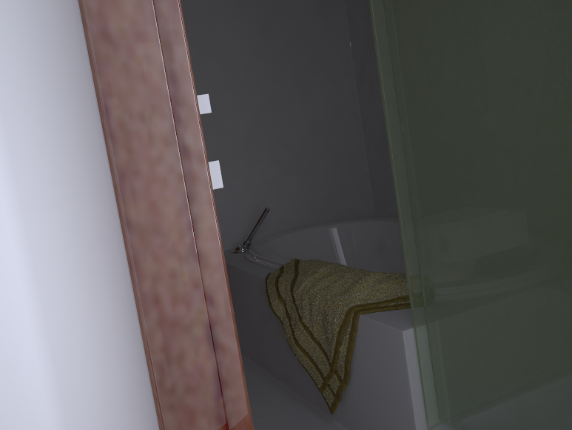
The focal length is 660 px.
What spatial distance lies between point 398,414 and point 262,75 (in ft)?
6.87

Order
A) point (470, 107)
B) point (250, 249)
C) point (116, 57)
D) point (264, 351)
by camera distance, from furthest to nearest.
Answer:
1. point (250, 249)
2. point (264, 351)
3. point (470, 107)
4. point (116, 57)

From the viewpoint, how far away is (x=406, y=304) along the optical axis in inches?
78.6

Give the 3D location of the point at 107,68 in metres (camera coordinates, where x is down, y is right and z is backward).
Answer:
(-0.12, -0.14, -0.53)

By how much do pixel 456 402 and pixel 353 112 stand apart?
2250 millimetres

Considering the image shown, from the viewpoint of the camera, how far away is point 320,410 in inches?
95.1

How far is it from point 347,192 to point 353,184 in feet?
0.20

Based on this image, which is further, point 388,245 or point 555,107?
point 388,245

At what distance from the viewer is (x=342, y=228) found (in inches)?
138

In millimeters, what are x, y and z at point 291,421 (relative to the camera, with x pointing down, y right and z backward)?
(743, 19, -2379)

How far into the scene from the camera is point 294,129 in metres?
3.57

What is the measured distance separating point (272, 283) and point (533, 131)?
1.41 metres

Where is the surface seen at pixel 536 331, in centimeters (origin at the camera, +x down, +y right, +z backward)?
(25, 54, -142)

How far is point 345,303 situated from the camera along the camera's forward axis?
6.77 ft

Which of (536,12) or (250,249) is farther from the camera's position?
(250,249)

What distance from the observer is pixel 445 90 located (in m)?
1.53

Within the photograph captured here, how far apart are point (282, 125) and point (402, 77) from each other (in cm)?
190

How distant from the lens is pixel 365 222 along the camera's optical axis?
345 cm

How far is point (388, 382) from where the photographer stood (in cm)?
192

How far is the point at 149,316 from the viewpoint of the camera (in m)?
0.55

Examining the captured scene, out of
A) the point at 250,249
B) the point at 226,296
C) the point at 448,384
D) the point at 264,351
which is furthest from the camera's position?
the point at 250,249

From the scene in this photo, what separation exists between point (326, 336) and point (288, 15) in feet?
6.52
